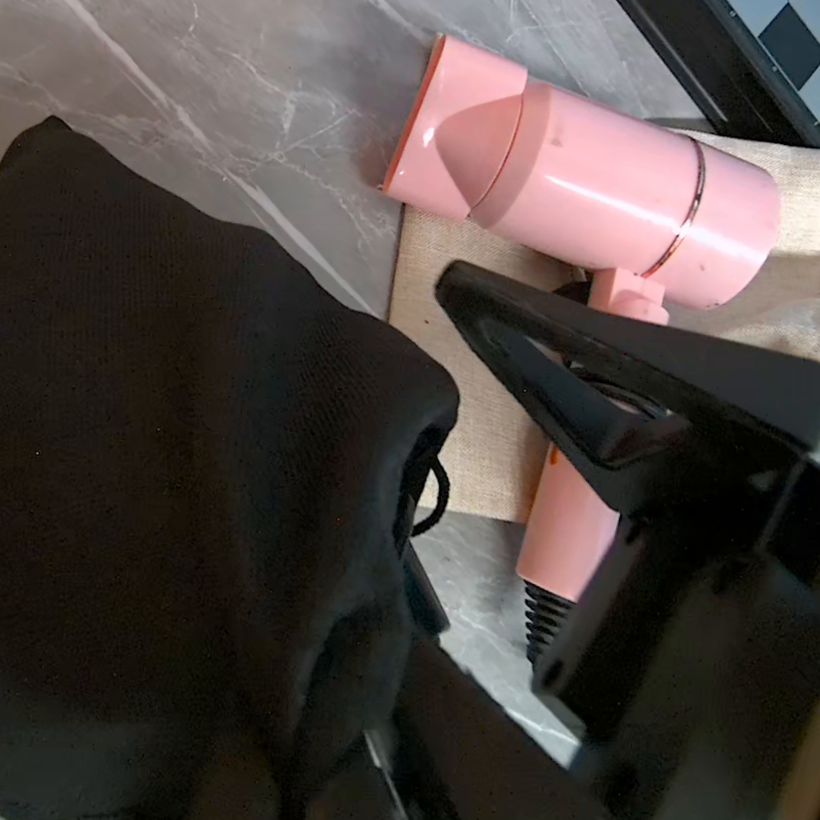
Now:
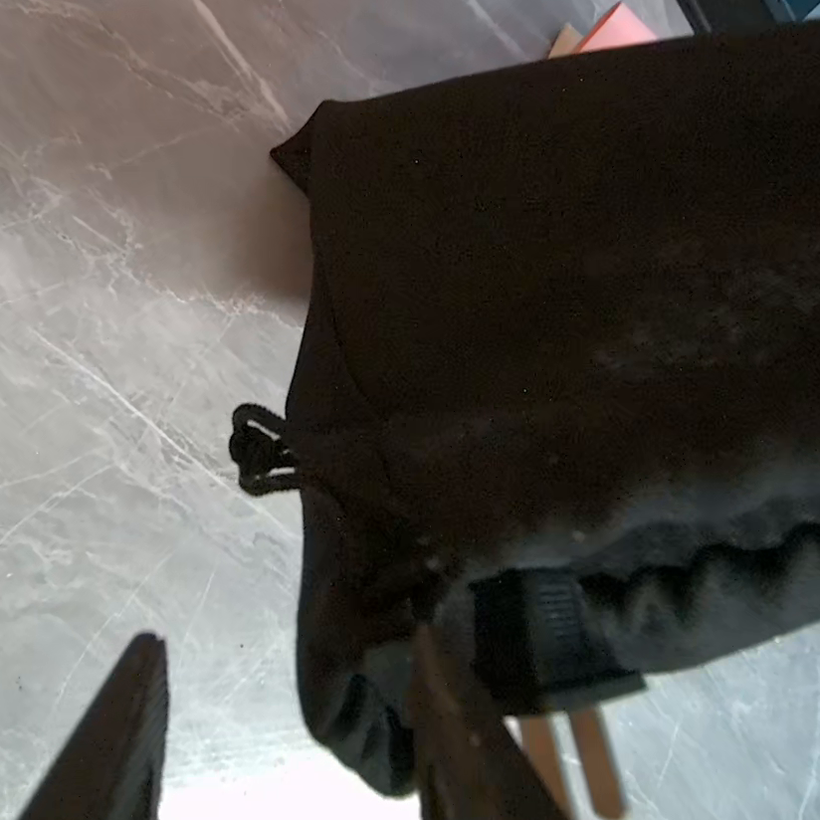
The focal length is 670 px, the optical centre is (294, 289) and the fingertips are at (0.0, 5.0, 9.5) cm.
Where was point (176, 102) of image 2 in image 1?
[97, 138]
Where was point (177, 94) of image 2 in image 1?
[97, 130]
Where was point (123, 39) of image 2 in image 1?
[42, 86]
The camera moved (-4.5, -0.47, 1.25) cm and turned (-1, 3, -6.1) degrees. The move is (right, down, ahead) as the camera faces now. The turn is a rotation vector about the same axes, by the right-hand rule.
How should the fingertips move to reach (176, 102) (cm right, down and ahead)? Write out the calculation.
Same point in image 1: (97, 138)
Lens distortion: small
Without the rotation = (97, 138) rotated by (1, -3, 6.1) degrees = (76, 101)
Parallax in x = 76 - 176 = -100 px
Pixels from centre = 76 - 294 = -218 px
Depth = (focal length × move right - pixels from centre × move ahead) / parallax = (670 × (-4.5) - (-218) × 1.25) / (-100) = (-3015 - (-272.5)) / (-100) = -2742.5 / (-100) = 27.4 cm
Right of the camera ≈ -4.8 cm
Down from the camera ≈ -7.2 cm
From the fingertips = (right, down, depth) - fingertips = (-4.8, -7.2, 27.4) - (0.0, 5.0, 9.5) = (-4.8, -12.2, 17.9) cm
If I closed now, would that point be between the fingertips? no
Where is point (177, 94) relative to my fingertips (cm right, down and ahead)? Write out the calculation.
Same point in image 1: (97, 130)
Lens distortion: small
Without the rotation = (97, 130) rotated by (1, -3, 6.1) degrees = (76, 93)
Parallax in x = 76 - 177 = -101 px
Pixels from centre = 76 - 294 = -218 px
Depth = (focal length × move right - pixels from centre × move ahead) / parallax = (670 × (-4.5) - (-218) × 1.25) / (-101) = (-3015 - (-272.5)) / (-101) = -2742.5 / (-101) = 27.2 cm
Right of the camera ≈ -4.8 cm
Down from the camera ≈ -7.4 cm
From the fingertips = (right, down, depth) - fingertips = (-4.8, -7.4, 27.2) - (0.0, 5.0, 9.5) = (-4.8, -12.4, 17.7) cm
If I closed now, would that point be between the fingertips? no
